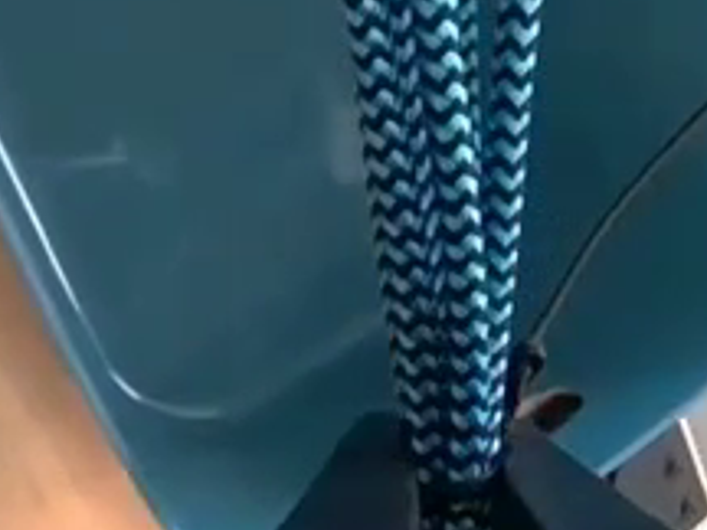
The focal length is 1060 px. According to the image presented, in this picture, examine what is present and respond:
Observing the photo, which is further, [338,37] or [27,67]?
[338,37]

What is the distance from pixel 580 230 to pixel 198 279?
4.81 inches

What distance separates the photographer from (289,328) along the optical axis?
34.8cm

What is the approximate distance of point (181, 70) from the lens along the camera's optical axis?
0.327m

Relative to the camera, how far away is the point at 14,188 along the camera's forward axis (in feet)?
1.008

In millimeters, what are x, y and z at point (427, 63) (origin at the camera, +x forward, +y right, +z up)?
(84, 6, 16)

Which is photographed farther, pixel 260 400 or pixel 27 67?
pixel 260 400

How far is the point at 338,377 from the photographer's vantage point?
34.9 centimetres

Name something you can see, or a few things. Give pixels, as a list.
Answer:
- blue-and-black braided cable (417, 112)

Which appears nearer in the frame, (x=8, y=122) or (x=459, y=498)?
(x=459, y=498)

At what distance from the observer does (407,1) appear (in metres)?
0.084

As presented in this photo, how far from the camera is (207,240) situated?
33.3cm

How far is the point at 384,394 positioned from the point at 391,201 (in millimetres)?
260

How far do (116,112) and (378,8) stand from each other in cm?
24.6

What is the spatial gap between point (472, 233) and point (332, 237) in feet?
0.876

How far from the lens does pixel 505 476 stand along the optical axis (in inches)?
3.48

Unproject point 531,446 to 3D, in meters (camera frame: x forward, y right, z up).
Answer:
(0.096, 0.016, -0.016)

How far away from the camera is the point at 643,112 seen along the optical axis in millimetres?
311
